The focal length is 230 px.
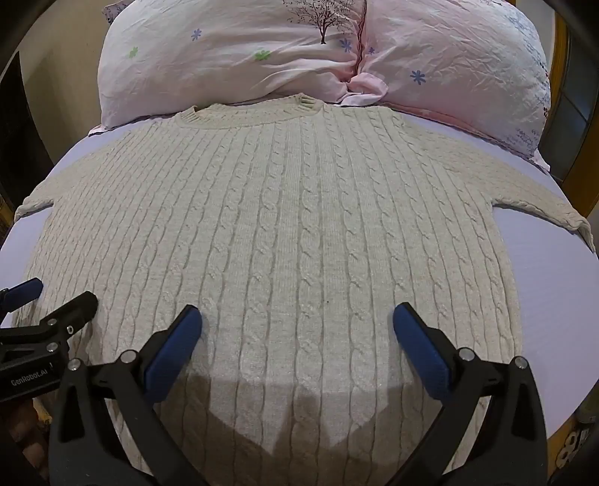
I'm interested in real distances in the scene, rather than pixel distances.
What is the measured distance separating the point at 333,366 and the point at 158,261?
0.129 metres

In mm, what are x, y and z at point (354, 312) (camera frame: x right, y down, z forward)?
(31, 38, 122)

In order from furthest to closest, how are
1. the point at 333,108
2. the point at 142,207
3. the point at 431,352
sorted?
the point at 333,108
the point at 142,207
the point at 431,352

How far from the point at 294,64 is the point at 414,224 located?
28.0 cm

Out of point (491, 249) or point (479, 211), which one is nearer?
point (491, 249)

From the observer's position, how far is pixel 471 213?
167 millimetres

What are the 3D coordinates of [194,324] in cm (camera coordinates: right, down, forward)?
(-5.4, 4.1, 10.5)

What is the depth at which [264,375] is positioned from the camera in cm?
10.2

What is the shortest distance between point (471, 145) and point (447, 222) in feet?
0.729

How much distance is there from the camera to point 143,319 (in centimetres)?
11.2

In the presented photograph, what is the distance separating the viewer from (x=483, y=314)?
115 millimetres

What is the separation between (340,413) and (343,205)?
139mm

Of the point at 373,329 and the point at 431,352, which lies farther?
the point at 373,329

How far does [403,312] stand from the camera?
4.29 inches

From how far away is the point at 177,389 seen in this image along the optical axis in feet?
0.307

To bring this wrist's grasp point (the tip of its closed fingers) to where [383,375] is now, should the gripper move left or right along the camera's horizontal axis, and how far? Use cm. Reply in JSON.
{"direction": "right", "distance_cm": 4.4}

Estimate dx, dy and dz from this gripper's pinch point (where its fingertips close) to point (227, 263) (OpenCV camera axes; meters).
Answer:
(-0.045, -0.026, 0.008)

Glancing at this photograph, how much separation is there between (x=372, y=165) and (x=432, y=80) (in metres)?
0.226

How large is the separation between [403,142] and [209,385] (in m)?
0.288

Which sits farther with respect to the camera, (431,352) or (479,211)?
(479,211)

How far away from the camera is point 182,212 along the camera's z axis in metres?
0.162

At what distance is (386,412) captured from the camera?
0.089 meters

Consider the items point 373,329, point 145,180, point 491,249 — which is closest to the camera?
point 373,329

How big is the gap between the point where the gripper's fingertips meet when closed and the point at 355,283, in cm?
3.5

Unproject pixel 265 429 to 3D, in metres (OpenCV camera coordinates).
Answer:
(-0.017, 0.091, 0.086)

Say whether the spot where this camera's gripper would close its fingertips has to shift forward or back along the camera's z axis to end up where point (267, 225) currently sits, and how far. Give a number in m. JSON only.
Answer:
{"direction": "forward", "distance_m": 0.027}

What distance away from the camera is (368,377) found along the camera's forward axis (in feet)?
0.334
